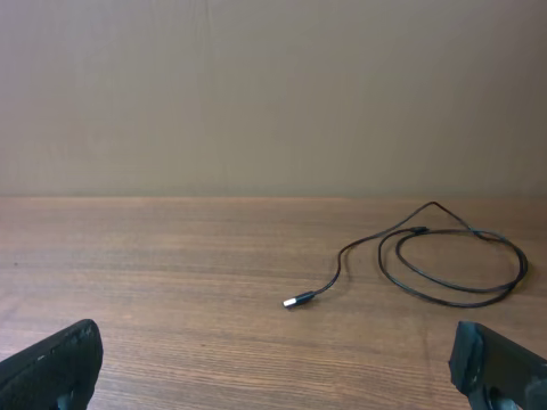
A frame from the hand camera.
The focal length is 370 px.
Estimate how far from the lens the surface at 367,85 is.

The surface at 367,85 appears at a camera distance of 55.7 cm.

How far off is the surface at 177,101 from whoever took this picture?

The estimated depth of the surface at 177,101 from the camera is 62.8 cm.

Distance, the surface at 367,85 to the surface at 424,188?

A straight line from the surface at 367,85 to the surface at 424,188 would be 19.3 cm long.

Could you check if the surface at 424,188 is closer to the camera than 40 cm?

No.

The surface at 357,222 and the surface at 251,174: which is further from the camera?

Of the surface at 357,222 and the surface at 251,174, the camera is farther from the surface at 251,174.

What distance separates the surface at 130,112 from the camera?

The surface at 130,112 sits 65.4 cm from the camera.

